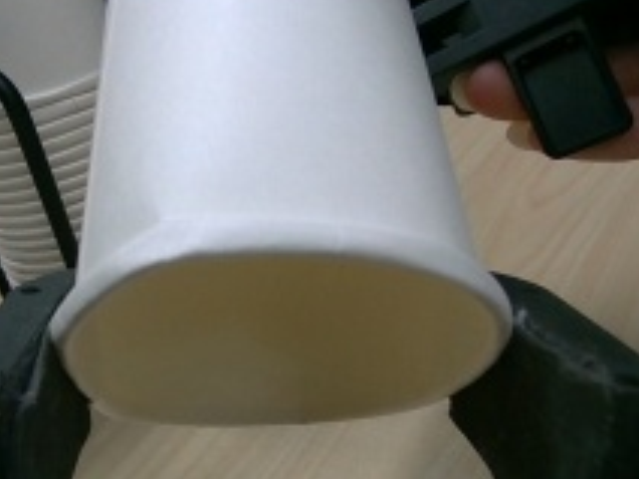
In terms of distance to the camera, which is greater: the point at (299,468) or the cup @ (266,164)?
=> Between the point at (299,468) and the cup @ (266,164), the one lying at greater depth is the point at (299,468).
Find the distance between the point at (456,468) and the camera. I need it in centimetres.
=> From where the picture was taken, the point at (456,468) is about 19.4 cm away.
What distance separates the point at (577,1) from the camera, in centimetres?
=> From the lens, the point at (577,1) is about 14.8 cm away.
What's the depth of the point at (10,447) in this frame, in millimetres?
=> Seen from the camera, the point at (10,447) lies at a depth of 63 mm.
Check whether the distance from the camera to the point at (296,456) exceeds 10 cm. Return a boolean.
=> true
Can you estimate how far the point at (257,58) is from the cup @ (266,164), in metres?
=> The cup @ (266,164) and the point at (257,58) sit about 0.013 m from each other.
